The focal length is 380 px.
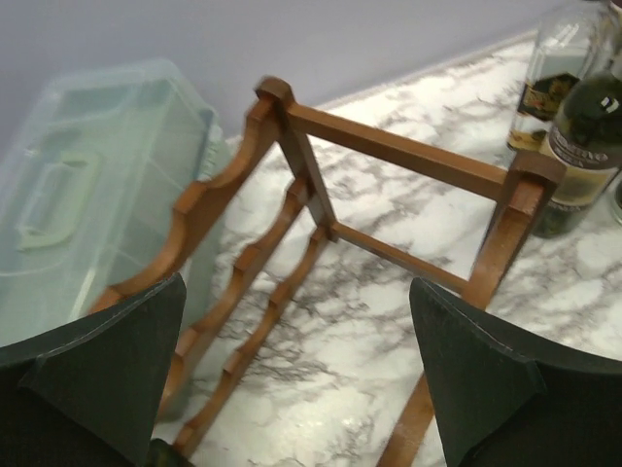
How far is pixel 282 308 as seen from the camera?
1.603 feet

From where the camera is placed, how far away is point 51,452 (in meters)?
0.07

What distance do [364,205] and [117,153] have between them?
12.68 inches

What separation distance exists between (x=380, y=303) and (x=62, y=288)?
1.119ft

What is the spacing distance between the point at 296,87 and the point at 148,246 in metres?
0.37

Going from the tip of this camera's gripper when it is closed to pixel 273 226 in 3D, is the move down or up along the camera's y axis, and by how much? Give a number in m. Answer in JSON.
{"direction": "up", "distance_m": 0.032}

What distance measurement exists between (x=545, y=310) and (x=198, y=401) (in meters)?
0.43

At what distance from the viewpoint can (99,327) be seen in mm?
93

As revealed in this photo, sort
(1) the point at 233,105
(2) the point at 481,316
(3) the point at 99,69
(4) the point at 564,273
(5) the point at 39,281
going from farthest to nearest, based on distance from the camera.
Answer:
(1) the point at 233,105
(3) the point at 99,69
(4) the point at 564,273
(5) the point at 39,281
(2) the point at 481,316

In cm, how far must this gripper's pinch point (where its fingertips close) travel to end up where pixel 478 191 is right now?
17.5

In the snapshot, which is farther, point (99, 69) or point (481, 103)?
point (481, 103)

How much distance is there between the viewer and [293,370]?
18.33 inches

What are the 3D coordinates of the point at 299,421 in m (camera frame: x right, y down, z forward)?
(-0.017, 0.211, 0.437)

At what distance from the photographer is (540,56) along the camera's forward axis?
373 millimetres

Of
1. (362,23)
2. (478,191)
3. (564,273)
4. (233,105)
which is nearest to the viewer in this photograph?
(478,191)

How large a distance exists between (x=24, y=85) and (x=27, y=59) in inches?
1.61

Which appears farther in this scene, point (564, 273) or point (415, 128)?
point (415, 128)

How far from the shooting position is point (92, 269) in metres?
0.34

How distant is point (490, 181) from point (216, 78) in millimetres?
470

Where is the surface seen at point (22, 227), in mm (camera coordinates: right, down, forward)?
(-294, -11, 380)

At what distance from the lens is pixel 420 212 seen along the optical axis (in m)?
0.53

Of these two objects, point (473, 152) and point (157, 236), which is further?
point (473, 152)

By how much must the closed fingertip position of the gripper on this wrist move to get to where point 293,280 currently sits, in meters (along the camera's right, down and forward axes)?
(-0.019, 0.036, 0.346)

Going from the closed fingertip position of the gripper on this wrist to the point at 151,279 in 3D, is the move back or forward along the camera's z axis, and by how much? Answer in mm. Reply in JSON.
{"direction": "forward", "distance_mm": 125}

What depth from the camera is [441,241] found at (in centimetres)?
49.9

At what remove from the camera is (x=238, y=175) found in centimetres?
30.7

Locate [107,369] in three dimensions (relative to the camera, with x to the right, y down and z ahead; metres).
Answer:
(-0.051, 0.032, 0.093)
